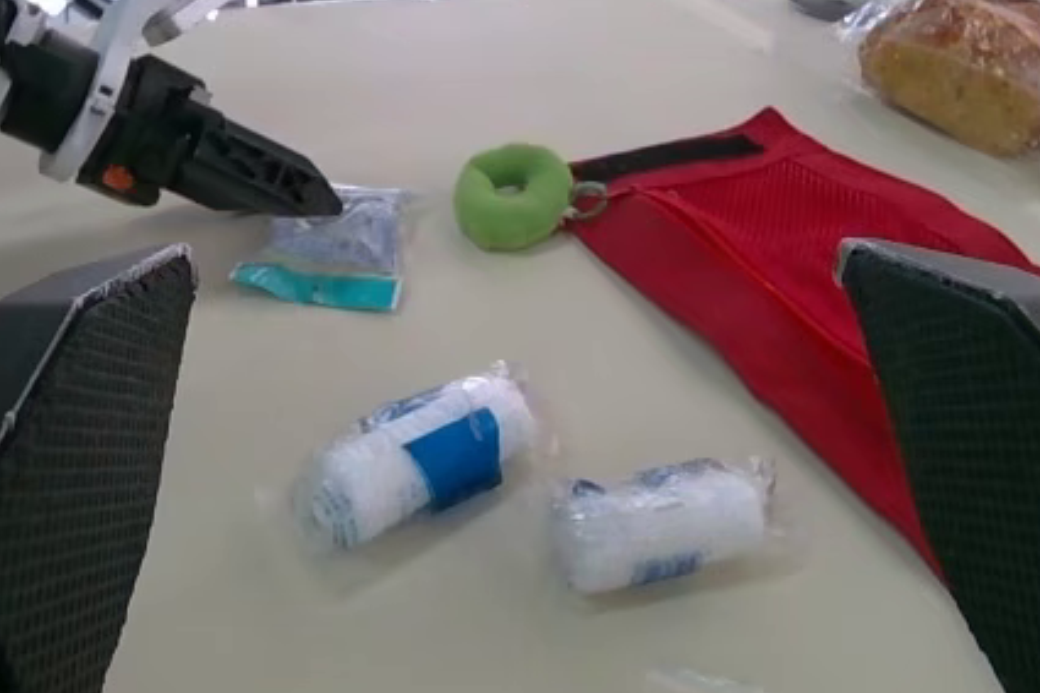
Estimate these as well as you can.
> In the OpenGL convention, where the camera looks down the negative z axis, which object has the more negative z value, the bandage roll near <429, 449> or the red pouch?
the red pouch
> Should the camera pan right to bring the red pouch to the centre of the shot?
yes
> Which half of the frame is the worse place to drop a tool that must not touch the red pouch, left or right?
right
> If a sensor reports each object's distance from the lens in meters, which reading would be lower, the bandage roll near <429, 449> or the red pouch?
the bandage roll
> If the photo is rotated 90 degrees clockwise, which ends up farther left: the bandage roll near <429, 449> or the small green roll near <512, 192>?
the bandage roll
